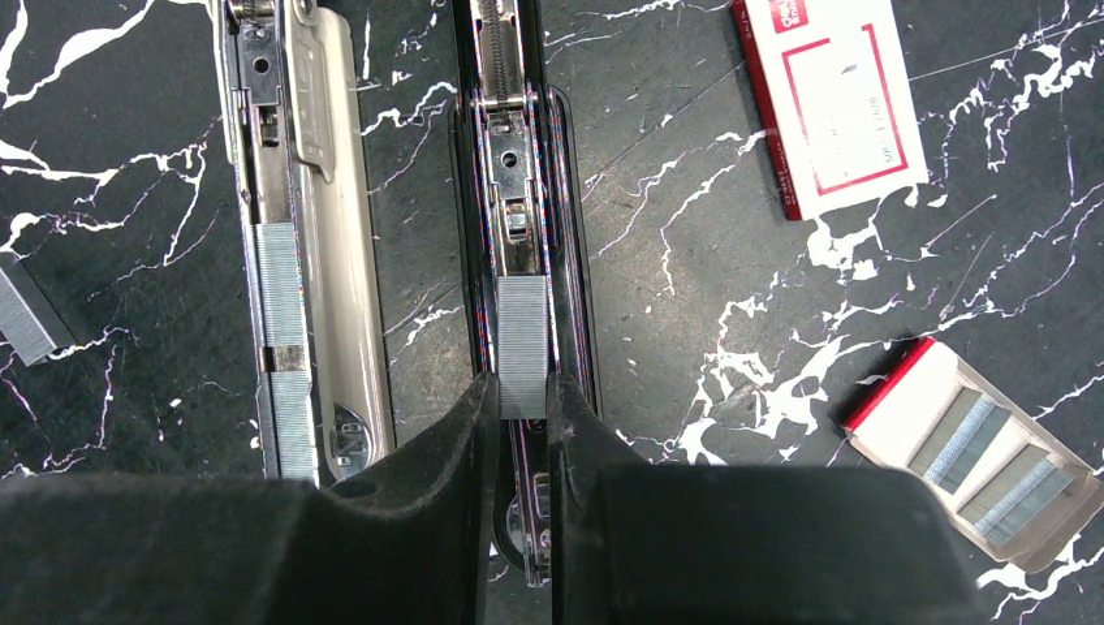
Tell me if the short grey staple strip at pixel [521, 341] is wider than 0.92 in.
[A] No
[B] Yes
A
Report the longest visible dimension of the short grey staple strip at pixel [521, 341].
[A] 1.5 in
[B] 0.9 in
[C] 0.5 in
A
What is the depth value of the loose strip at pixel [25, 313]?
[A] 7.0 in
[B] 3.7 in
A
